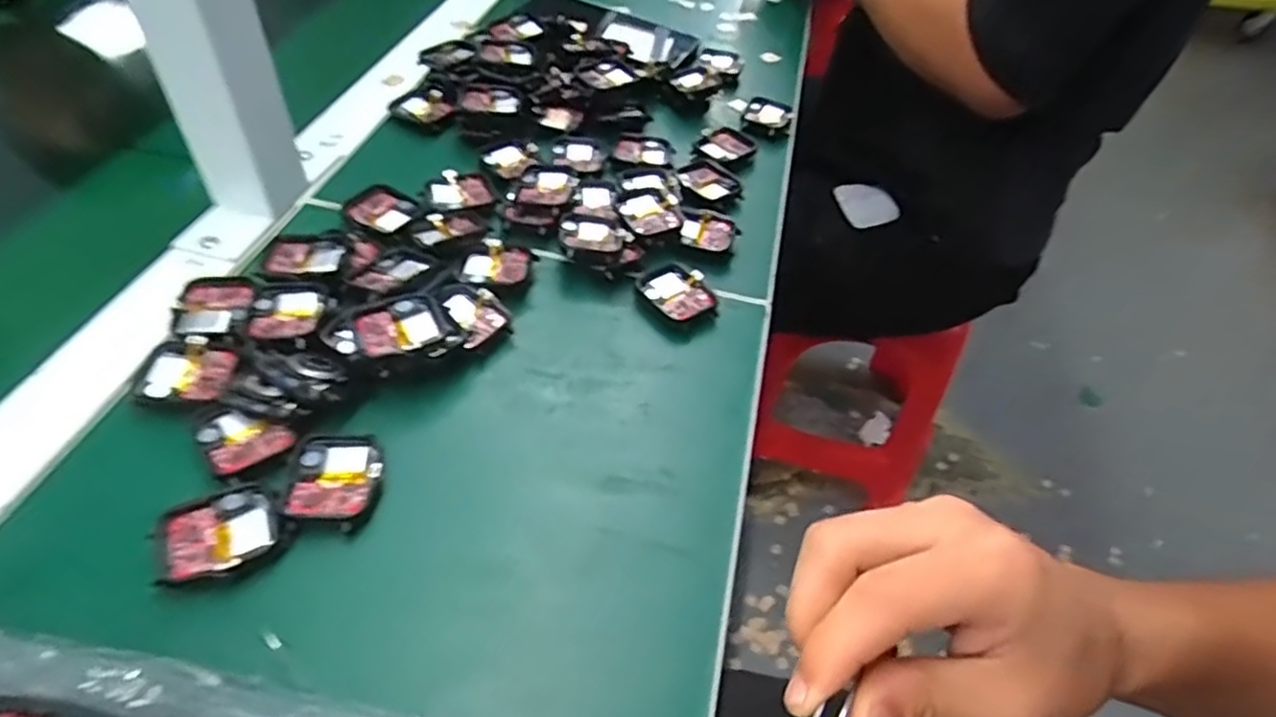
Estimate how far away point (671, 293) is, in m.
0.408
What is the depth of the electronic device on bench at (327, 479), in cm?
30.5
